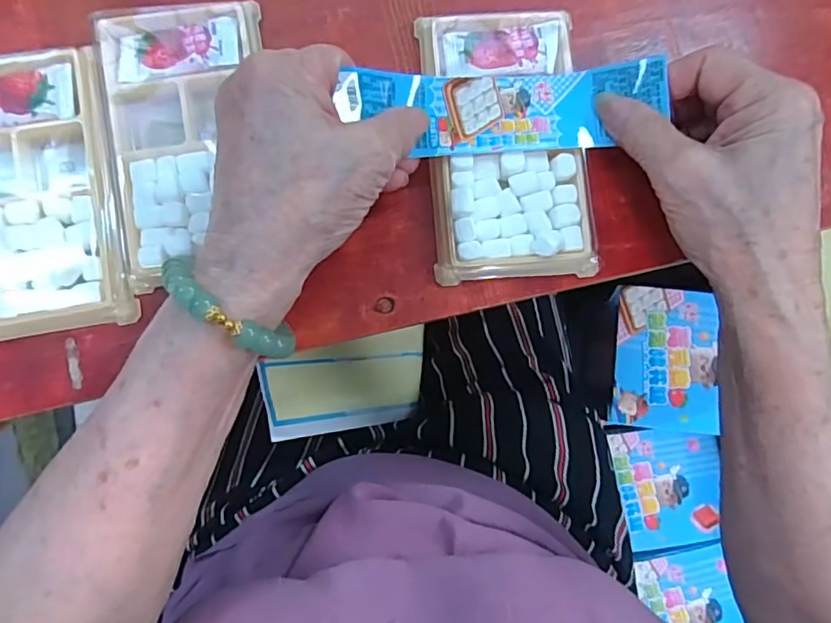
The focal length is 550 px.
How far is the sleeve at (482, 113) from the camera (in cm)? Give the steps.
Edge pixels: (338, 115), (669, 102)
Physical size ~ 15.3 cm
Apparent size = sqrt((669 - 338)**2 + (115 - 102)**2) = 331 px
Distance from the camera = focal length * physical size / apparent size = 550 * 15.3 / 331 = 25.4 cm
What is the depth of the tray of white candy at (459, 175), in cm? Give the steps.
Edge pixels: (495, 13), (516, 278)
Physical size ~ 13.2 cm
Apparent size = sqrt((516 - 495)**2 + (278 - 13)**2) = 266 px
Distance from the camera = focal length * physical size / apparent size = 550 * 13.2 / 266 = 27.3 cm
